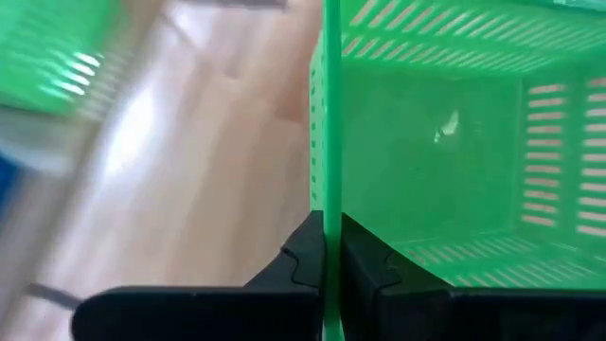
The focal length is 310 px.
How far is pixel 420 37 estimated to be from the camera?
19.1cm

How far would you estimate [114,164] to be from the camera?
35.6cm

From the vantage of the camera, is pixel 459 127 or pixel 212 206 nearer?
pixel 459 127

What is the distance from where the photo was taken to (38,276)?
0.324 metres

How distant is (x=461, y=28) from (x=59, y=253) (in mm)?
426

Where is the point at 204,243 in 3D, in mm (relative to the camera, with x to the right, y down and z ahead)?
(-98, 69, 299)

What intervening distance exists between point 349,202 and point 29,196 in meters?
0.362

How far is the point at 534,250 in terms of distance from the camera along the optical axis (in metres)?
0.230

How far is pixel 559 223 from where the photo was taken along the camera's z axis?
235 millimetres

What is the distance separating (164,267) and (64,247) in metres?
0.127

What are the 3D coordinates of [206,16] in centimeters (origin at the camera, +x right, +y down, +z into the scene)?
(-13.2, -21.1, 41.0)

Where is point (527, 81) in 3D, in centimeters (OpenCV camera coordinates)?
(18.4, -7.5, 25.0)

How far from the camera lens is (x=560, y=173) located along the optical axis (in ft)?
0.770

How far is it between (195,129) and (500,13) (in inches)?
11.70

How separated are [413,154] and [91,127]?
0.368 meters

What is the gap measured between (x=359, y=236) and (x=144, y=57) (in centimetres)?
43.4

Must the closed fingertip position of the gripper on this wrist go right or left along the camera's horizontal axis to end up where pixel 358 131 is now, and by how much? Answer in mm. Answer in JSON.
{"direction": "right", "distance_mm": 28}

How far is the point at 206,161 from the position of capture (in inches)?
13.04

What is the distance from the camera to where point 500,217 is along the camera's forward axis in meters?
0.254

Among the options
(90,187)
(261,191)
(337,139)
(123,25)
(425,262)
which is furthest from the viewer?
(123,25)

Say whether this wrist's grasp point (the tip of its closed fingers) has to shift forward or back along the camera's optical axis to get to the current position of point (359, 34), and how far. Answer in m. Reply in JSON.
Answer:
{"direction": "forward", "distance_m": 0.074}

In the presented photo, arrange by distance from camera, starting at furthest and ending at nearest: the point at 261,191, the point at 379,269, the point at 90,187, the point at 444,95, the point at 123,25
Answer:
the point at 123,25
the point at 90,187
the point at 261,191
the point at 444,95
the point at 379,269

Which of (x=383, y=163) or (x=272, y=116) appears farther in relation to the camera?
(x=272, y=116)

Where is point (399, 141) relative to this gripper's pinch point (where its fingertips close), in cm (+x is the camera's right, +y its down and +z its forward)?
(6.0, -4.2, 11.8)

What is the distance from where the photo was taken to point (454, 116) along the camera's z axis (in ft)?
0.785

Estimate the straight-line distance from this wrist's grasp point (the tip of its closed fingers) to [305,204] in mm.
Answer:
184
